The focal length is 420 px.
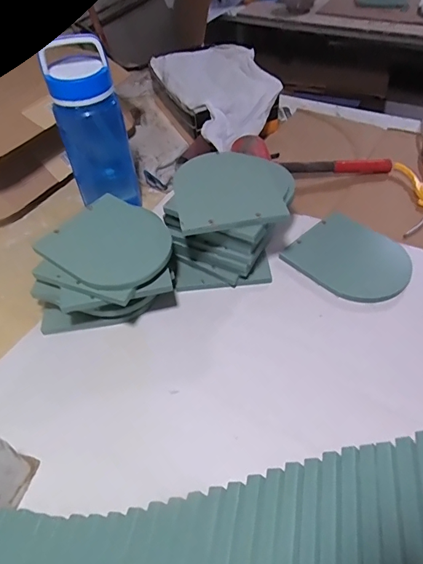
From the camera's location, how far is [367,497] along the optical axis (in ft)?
1.06

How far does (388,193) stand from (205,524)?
0.67 meters

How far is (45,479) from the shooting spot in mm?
461

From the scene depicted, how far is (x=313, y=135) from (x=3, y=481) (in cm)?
89.5

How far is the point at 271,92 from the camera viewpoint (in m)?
0.89

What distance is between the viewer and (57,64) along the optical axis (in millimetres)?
598

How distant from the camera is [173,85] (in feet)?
3.17

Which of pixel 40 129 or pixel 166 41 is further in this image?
pixel 166 41

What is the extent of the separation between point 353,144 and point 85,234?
65.0 cm

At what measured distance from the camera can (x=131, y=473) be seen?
0.46m

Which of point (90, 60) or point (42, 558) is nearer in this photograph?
point (42, 558)

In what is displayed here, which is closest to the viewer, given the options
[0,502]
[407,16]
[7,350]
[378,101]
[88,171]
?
[0,502]

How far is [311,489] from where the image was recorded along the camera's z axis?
32.8 centimetres

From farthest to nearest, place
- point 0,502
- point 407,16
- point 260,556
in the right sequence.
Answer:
point 407,16 > point 0,502 > point 260,556

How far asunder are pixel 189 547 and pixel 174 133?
907 millimetres

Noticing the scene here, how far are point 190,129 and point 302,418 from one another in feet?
2.15

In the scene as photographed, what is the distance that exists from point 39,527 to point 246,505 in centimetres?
15.9

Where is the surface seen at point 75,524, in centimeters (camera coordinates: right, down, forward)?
(-10.4, 18.6, 32.1)

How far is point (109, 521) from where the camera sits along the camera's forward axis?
323 millimetres

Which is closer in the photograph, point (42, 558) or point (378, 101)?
point (42, 558)

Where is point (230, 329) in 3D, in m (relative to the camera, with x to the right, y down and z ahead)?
(0.026, 0.067, 0.587)

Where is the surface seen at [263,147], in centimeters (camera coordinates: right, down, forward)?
(10.0, -25.9, 80.7)

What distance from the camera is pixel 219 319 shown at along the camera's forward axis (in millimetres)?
598
